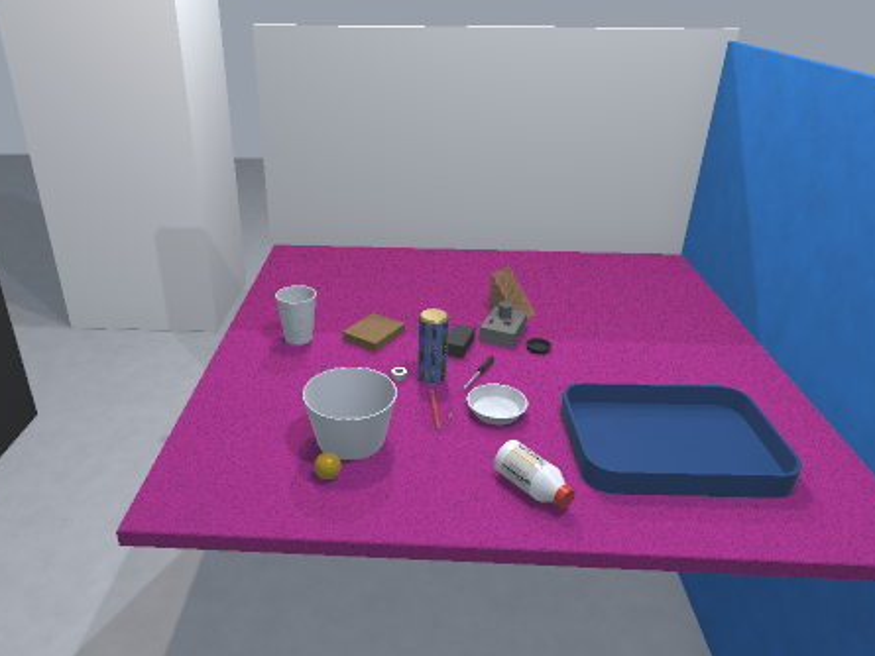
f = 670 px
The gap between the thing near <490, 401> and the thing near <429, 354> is 2.9 inches.
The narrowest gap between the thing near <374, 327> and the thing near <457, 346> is 4.1 inches.
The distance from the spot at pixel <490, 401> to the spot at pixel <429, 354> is 5.4 inches.
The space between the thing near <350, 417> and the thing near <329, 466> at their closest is 0.7 inches.
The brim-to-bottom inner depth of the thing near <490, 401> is 0.7 inches.
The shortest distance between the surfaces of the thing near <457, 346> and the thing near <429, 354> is 2.4 inches.
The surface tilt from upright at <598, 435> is 90°.
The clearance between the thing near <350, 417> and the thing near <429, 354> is 5.2 inches.
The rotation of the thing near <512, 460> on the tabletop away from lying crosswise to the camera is 49°.
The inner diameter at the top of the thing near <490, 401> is 3.9 inches.
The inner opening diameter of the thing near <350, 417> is 5.7 inches.
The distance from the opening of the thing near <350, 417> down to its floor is 3.4 inches.
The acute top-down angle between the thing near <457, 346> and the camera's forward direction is 18°.
